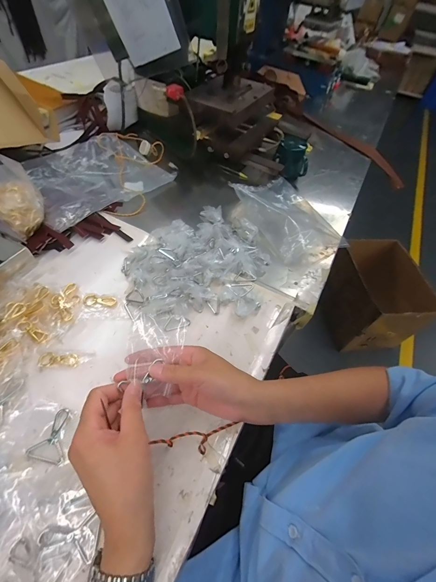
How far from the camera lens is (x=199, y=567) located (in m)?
0.344

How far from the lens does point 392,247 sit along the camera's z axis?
130.0 cm

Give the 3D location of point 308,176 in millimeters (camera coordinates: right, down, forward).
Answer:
(296, -374, 879)

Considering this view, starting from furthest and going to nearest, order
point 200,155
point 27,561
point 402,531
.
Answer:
1. point 200,155
2. point 27,561
3. point 402,531

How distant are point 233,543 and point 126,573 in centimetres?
18.6

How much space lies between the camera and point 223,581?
0.337 meters

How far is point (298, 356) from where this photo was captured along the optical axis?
1.430m

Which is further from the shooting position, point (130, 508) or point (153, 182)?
point (153, 182)

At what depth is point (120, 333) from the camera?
1.508 ft

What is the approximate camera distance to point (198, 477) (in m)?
0.352

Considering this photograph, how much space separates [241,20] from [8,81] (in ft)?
1.919

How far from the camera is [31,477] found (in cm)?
33.3

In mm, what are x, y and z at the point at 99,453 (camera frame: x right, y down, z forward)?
(-117, 160, 264)

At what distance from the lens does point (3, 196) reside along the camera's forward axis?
0.520 metres

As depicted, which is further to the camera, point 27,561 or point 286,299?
point 286,299

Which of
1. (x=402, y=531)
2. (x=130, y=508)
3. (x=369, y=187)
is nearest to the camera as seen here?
(x=402, y=531)

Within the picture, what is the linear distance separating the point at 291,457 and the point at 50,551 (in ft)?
1.023

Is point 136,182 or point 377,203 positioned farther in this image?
point 377,203

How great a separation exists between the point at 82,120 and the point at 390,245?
1.380 m

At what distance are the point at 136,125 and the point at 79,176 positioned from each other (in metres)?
0.342

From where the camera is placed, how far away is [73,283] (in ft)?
1.656

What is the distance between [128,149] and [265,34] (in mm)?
967

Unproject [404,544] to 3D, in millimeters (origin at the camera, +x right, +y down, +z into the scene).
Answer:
(142, 192, 203)
